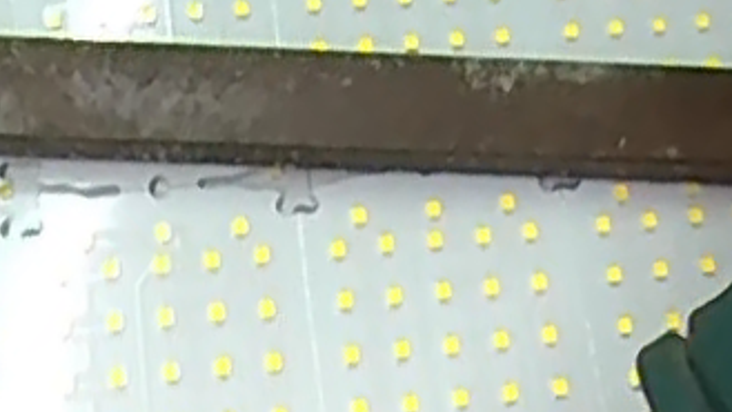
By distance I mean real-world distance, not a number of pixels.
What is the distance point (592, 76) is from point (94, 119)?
0.09 meters

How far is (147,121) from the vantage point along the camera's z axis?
0.23m

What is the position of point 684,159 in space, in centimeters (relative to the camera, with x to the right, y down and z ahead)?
(5.8, -0.8, 23.6)

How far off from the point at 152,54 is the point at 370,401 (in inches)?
2.91

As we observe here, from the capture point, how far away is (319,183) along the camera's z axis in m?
0.24

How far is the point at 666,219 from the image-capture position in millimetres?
242

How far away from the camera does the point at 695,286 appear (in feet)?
0.78

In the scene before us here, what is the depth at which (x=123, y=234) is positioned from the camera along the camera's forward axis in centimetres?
23.1

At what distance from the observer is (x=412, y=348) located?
228mm

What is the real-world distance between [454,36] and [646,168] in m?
0.04

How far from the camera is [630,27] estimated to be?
0.26m

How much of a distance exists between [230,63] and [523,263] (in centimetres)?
6.5

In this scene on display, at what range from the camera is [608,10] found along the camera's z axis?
257 millimetres

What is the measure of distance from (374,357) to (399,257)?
0.02 metres

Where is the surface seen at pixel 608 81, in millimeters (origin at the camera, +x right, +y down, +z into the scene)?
(45, -23, 240)

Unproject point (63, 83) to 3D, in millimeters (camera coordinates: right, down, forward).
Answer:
(-54, -22, 228)

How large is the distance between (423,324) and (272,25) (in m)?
0.07

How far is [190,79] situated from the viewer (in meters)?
0.23
